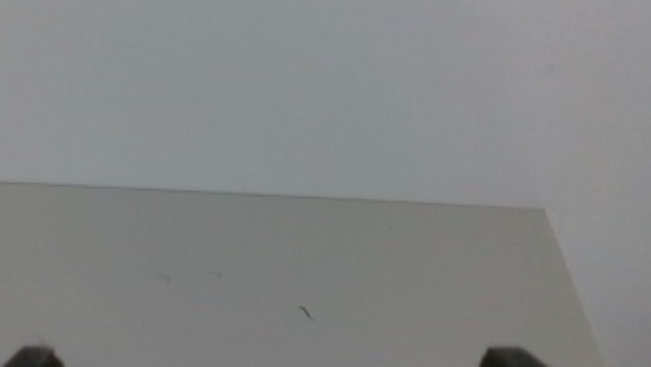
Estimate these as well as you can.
Judging by eye, pixel (x=29, y=61) is 59.0 centimetres from the camera.
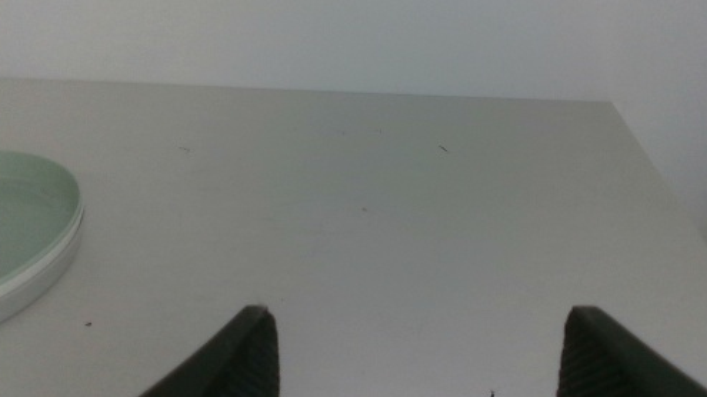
Judging by eye, pixel (x=546, y=54) is 61.9 centimetres from the camera.
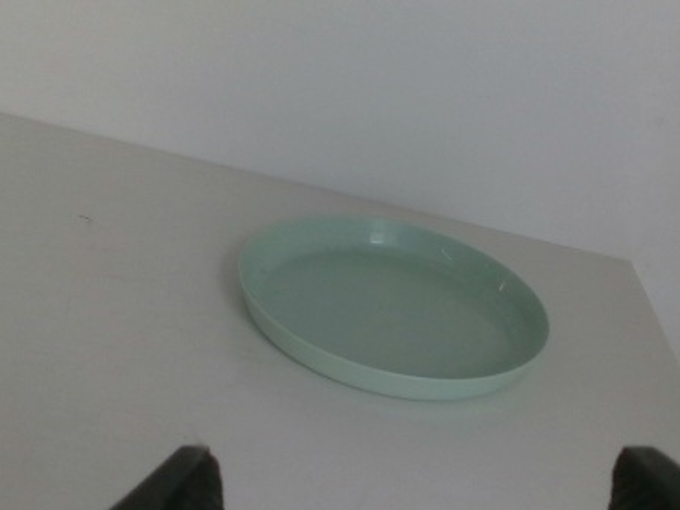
Judging by eye, pixel (x=74, y=166) is 60.1 centimetres from the camera.
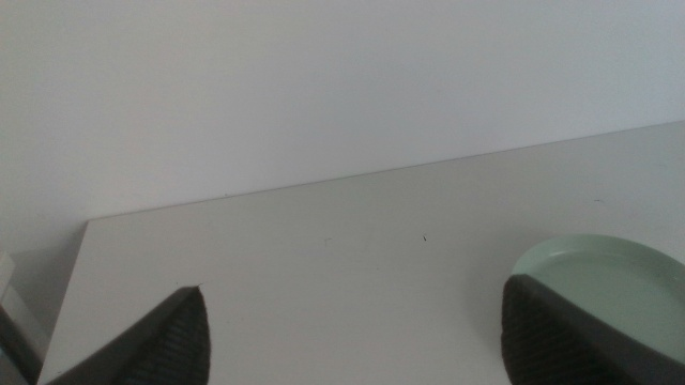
Judging by eye, pixel (x=170, y=233) is 60.4 centimetres from the camera.
